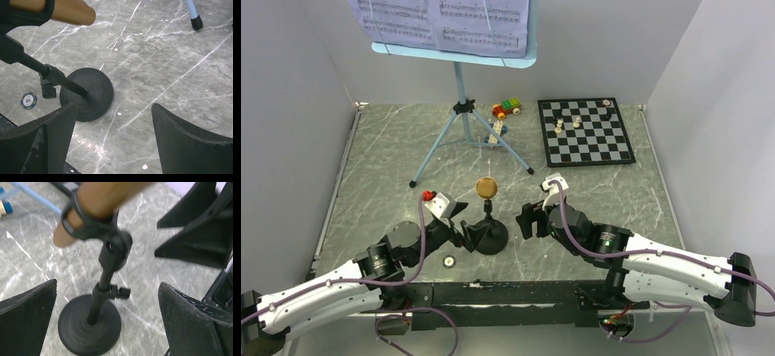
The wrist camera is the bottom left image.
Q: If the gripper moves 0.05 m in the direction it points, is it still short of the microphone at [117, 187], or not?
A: no
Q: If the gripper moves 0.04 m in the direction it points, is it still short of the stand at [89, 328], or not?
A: no
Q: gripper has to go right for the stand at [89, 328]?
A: no
